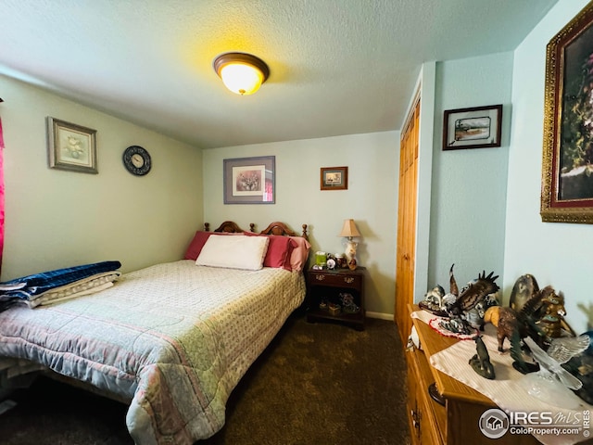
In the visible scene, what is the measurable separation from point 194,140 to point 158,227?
1.22 meters

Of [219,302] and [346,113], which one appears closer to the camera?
[219,302]

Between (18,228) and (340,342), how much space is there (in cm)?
279

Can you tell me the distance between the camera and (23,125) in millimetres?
1644

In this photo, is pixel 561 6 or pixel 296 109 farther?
pixel 296 109

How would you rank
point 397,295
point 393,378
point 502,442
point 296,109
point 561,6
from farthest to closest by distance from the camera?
1. point 397,295
2. point 296,109
3. point 393,378
4. point 561,6
5. point 502,442

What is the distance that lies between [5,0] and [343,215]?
2749mm

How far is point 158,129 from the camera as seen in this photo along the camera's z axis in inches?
100

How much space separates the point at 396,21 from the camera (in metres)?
1.08

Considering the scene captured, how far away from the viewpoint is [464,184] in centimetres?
135

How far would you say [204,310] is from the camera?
1.38 m

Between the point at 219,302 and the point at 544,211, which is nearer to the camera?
the point at 544,211

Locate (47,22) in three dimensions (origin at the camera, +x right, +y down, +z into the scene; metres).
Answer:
(-1.23, -0.98, 1.08)

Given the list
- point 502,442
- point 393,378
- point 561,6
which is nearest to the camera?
point 502,442

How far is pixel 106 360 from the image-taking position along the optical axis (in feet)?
3.51

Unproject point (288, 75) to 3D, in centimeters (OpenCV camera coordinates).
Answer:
(-5, -101, 151)

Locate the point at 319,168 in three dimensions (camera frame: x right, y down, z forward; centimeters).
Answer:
(29, -70, 283)

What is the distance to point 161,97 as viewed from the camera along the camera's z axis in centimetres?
182

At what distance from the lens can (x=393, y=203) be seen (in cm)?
259

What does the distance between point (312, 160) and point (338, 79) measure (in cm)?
132

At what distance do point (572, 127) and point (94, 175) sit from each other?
322 cm

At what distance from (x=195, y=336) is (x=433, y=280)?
146cm

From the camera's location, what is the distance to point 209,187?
3346 millimetres
